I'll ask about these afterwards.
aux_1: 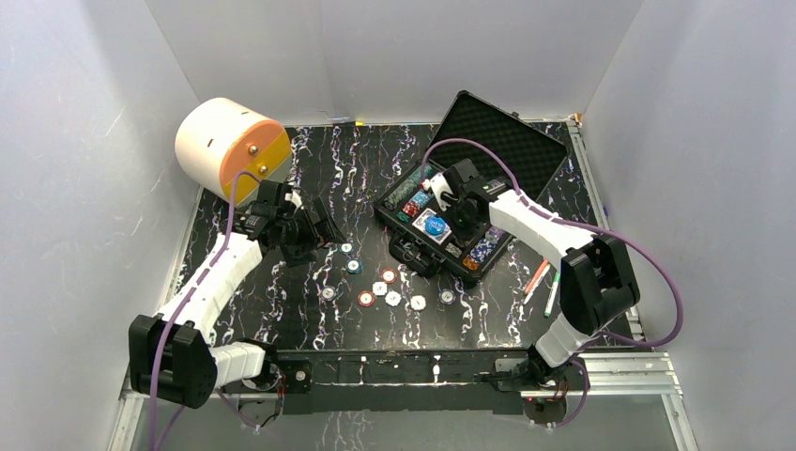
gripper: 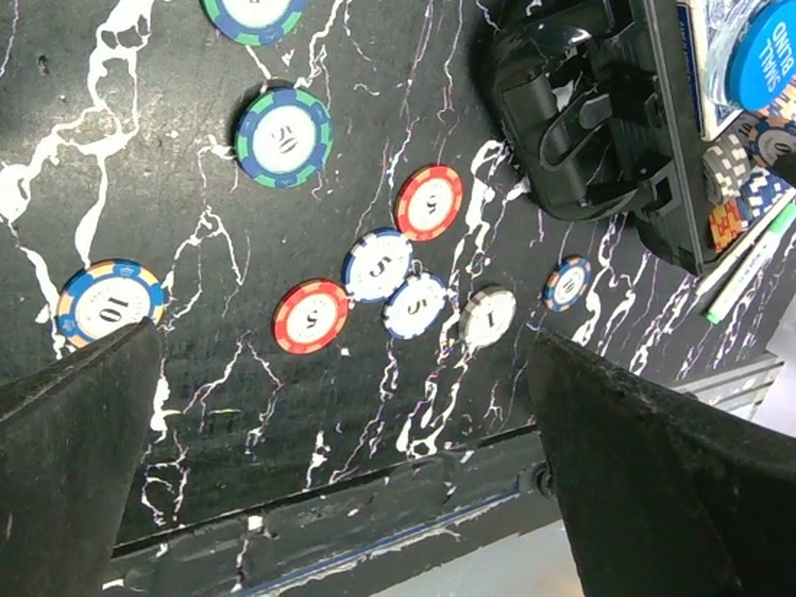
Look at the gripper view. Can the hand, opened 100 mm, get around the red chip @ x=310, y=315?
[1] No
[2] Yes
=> 2
